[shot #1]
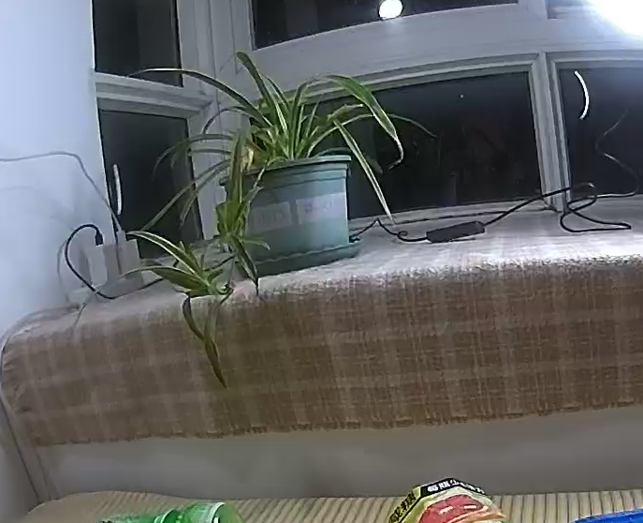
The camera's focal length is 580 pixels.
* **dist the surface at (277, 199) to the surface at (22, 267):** 378 mm
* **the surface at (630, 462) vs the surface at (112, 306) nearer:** the surface at (630, 462)
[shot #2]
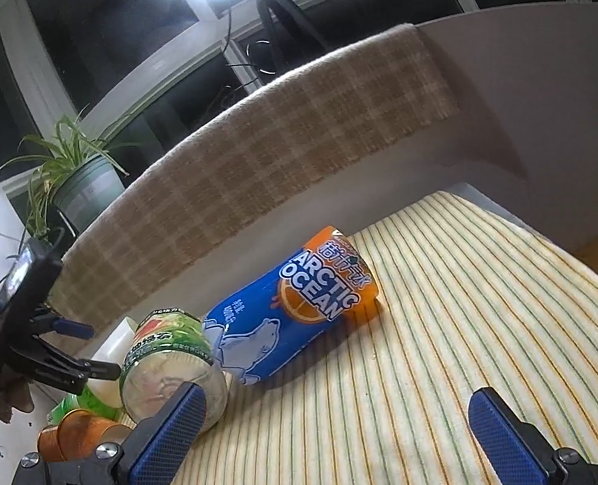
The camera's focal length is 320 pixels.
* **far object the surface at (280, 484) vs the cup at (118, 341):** the cup at (118, 341)
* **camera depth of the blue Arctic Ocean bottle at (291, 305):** 208 mm
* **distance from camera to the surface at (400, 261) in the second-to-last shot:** 533 mm
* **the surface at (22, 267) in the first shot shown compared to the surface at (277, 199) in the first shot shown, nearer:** the surface at (277, 199) in the first shot shown
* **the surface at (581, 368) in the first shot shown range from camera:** 428 mm
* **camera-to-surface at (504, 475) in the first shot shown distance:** 461 mm
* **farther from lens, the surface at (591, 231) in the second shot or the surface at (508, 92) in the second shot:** the surface at (591, 231) in the second shot
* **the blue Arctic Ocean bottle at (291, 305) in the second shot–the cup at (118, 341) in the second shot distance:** 240 mm
